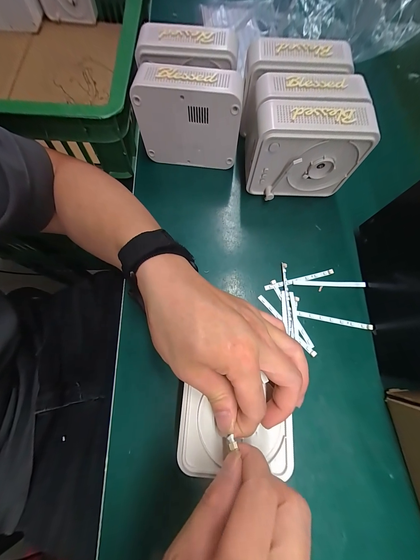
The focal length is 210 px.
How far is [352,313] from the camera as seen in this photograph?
0.251m

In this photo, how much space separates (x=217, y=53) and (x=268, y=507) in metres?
0.401

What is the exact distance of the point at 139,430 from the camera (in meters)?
0.217

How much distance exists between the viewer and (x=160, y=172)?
33.1 centimetres

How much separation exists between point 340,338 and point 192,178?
302 mm

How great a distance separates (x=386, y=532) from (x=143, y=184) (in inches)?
19.63

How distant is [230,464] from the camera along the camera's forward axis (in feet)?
0.476

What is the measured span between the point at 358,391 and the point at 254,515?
0.577 feet

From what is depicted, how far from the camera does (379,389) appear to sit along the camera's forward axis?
0.226 m

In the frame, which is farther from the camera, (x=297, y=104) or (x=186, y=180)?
(x=186, y=180)

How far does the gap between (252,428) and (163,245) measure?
152 mm

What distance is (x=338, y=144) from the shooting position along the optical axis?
0.220 metres

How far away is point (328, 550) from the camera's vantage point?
18.8cm

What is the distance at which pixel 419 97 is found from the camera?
384 millimetres

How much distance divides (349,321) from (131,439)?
272 mm

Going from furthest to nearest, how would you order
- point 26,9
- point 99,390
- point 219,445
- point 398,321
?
point 26,9
point 99,390
point 398,321
point 219,445

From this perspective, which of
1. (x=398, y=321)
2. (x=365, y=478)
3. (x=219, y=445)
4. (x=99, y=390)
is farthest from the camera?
(x=99, y=390)

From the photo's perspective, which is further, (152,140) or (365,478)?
(152,140)

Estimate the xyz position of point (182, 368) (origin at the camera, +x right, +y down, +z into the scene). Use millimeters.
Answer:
(-20, 63, 149)

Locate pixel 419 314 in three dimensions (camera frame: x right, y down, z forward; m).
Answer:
(0.244, 0.040, 0.246)

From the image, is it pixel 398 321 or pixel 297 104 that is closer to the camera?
pixel 297 104

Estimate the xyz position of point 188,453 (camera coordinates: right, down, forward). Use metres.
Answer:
(-0.018, 0.144, 0.175)

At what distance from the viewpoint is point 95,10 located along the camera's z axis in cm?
56.5
